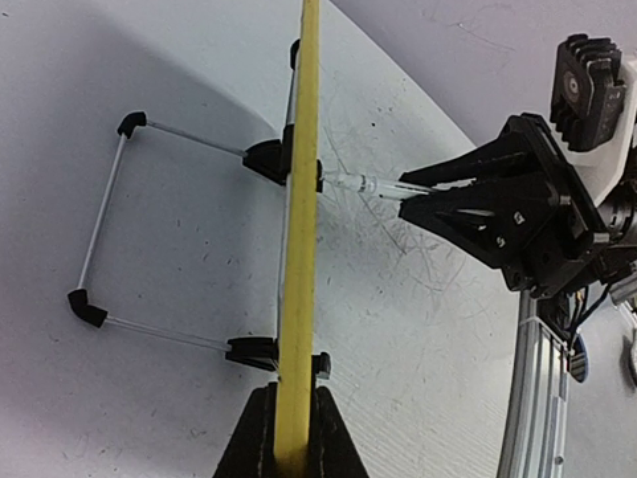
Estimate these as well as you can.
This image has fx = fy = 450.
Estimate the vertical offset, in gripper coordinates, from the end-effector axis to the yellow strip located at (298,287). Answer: 1.2 inches up.
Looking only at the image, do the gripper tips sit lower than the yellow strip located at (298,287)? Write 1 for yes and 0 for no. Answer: 1.
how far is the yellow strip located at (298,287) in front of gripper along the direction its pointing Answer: ~0.2 inches.
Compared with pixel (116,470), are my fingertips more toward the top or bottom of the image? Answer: Top.
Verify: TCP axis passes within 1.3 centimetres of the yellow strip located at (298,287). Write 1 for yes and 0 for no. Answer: 0
